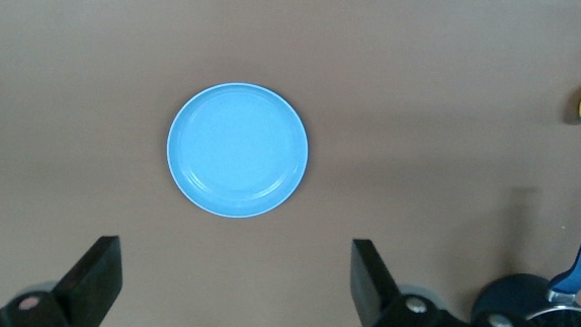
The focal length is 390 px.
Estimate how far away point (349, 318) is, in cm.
63.2
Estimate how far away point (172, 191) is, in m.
0.588
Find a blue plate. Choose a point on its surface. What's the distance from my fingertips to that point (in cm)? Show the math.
Where the fingertips would meet: at (239, 248), depth ≈ 16.4 cm
Blue plate: at (237, 145), depth ≈ 57.0 cm
Forward = object depth − fingertip depth = 57.0 − 16.4 = 40.6 cm
Right of the fingertips ≈ -3.0 cm
Down from the fingertips ≈ -0.3 cm
Distance = √(forward² + right² + down²) = √(40.6² + (-3.0)² + (-0.3)²) = 40.7 cm
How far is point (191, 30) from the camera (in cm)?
54.3
